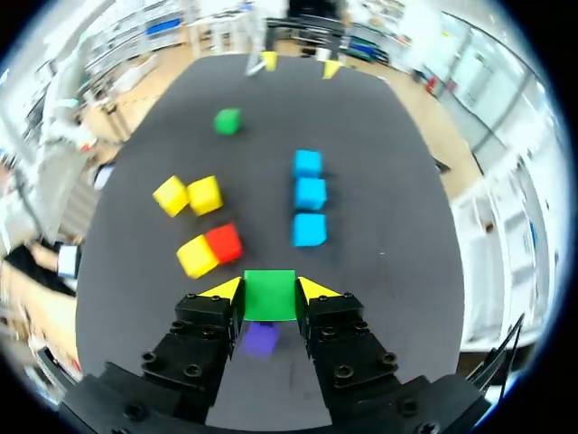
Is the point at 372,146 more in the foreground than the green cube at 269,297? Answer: no
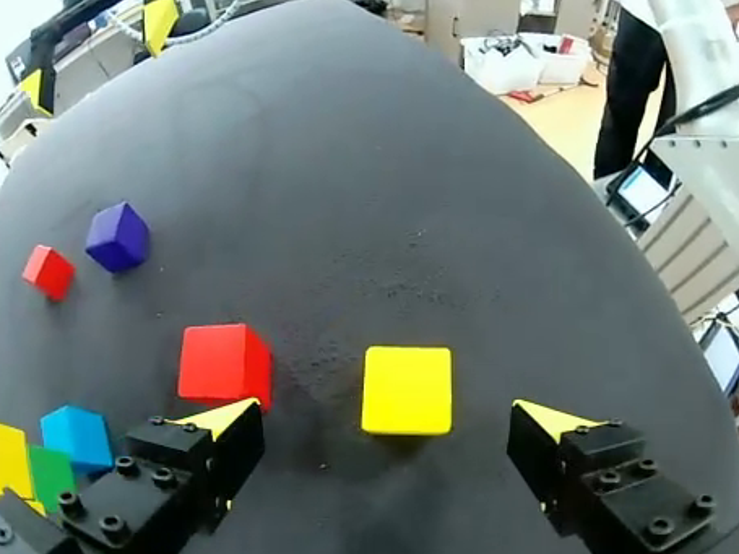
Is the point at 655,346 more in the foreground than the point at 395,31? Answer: yes
